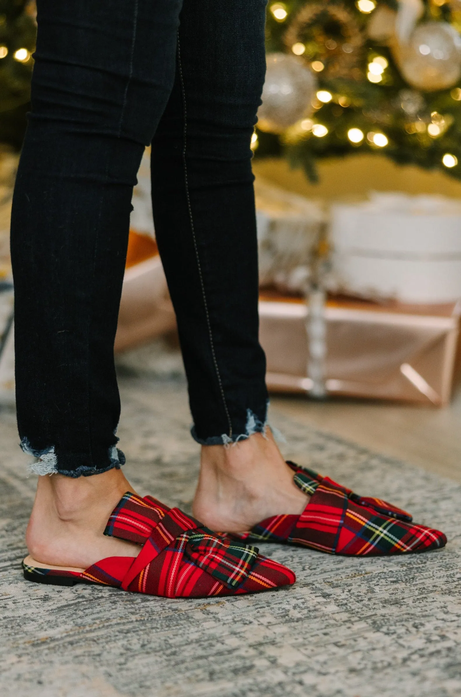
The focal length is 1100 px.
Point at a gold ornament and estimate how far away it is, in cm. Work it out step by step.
Pixel: (285, 93)
Edges: (275, 132), (294, 56)
Apparent span = sqrt((294 - 275)^2 + (132 - 56)^2) = 78 px
True span ≈ 12.0 cm
Distance = focal length * true span / apparent span = 1100 * 12.0 / 78 = 169.2 cm
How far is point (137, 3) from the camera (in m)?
0.952
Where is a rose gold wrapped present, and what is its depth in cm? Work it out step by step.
Pixel: (143, 296)
Edges: (140, 343), (146, 236)
Apparent span = sqrt((146 - 140)^2 + (343 - 236)^2) = 107 px
True span ≈ 17.0 cm
Distance = focal length * true span / apparent span = 1100 * 17.0 / 107 = 174.8 cm
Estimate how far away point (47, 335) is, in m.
0.989
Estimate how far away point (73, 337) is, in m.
0.989
